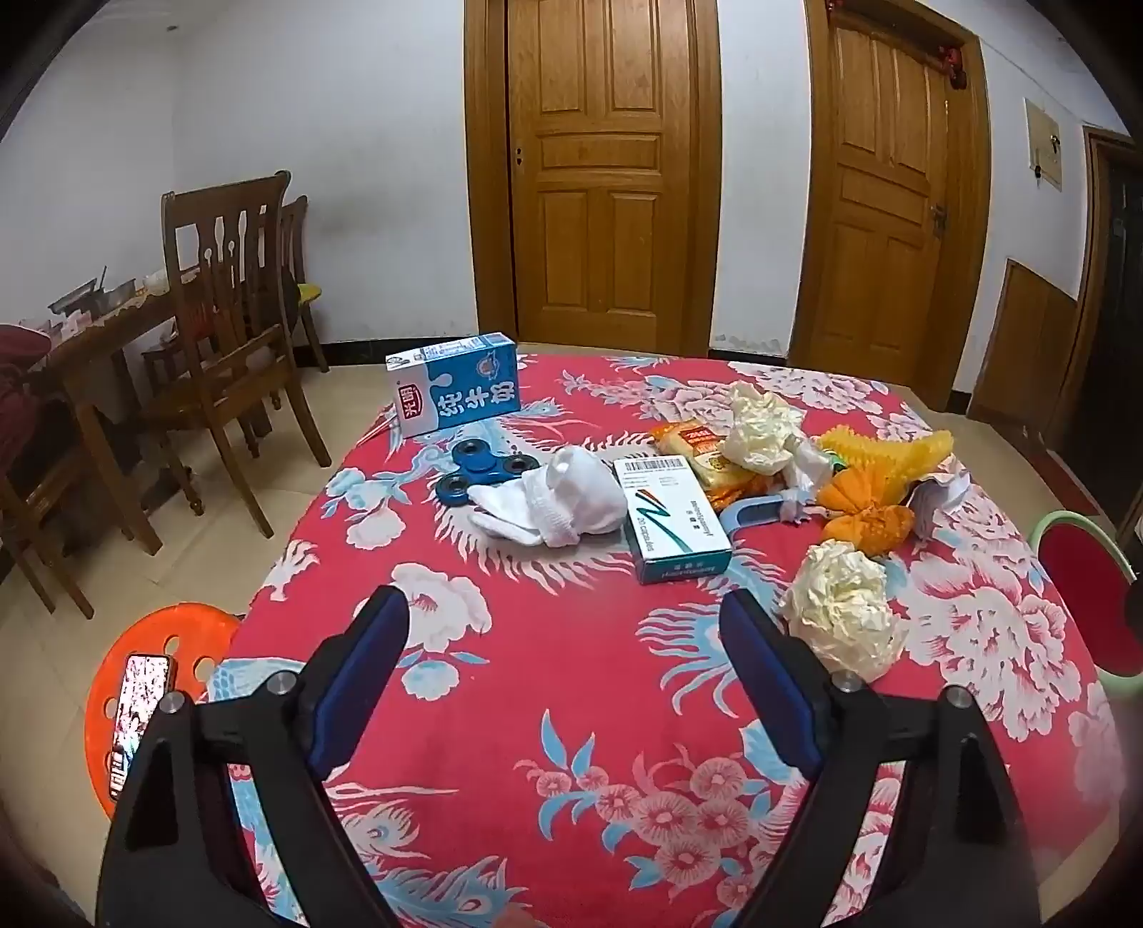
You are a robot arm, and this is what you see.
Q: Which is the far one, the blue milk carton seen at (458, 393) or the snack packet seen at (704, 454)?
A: blue milk carton
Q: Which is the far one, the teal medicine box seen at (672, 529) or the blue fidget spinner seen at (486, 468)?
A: blue fidget spinner
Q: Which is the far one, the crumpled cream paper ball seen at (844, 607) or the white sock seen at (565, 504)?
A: white sock
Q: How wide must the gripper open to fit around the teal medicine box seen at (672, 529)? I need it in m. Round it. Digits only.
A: 0.05
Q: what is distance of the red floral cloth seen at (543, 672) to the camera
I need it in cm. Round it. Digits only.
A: 18
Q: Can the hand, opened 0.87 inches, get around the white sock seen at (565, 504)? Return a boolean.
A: False
